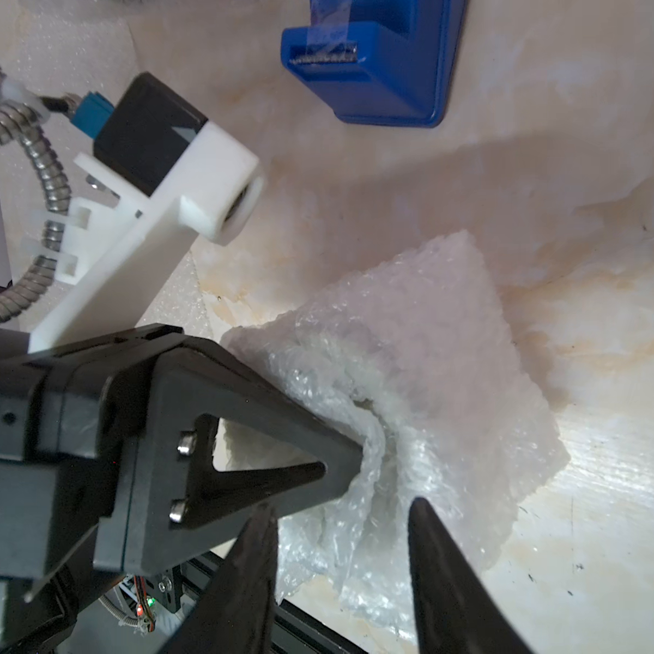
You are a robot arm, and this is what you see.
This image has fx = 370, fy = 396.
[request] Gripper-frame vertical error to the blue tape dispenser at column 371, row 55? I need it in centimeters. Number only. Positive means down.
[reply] -10.8
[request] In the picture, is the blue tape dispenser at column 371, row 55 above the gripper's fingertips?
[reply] Yes.
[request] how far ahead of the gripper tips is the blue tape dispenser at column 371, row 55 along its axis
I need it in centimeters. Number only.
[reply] 10.0
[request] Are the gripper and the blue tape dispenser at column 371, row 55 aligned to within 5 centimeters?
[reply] No.
